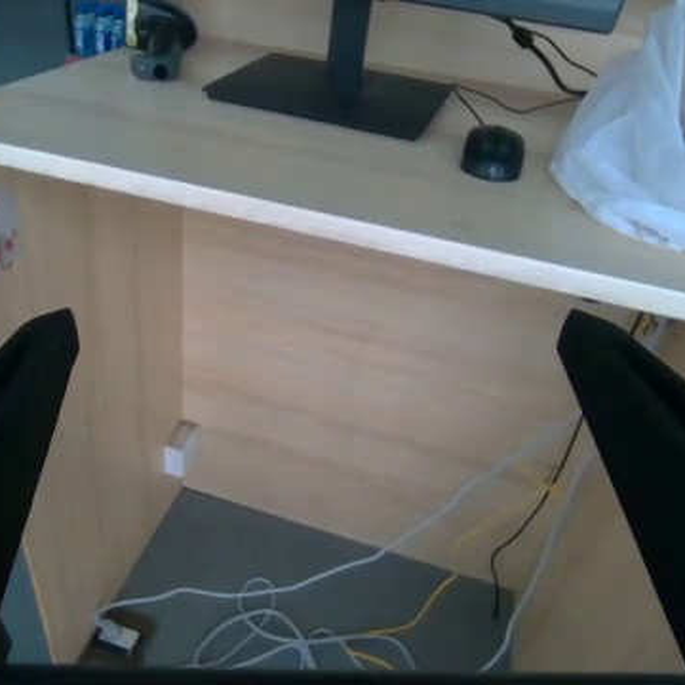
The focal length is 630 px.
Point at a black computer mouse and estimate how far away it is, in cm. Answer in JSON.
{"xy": [491, 160], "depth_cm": 53.1}
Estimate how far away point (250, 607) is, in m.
1.249
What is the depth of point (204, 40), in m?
0.830
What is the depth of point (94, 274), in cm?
82.5
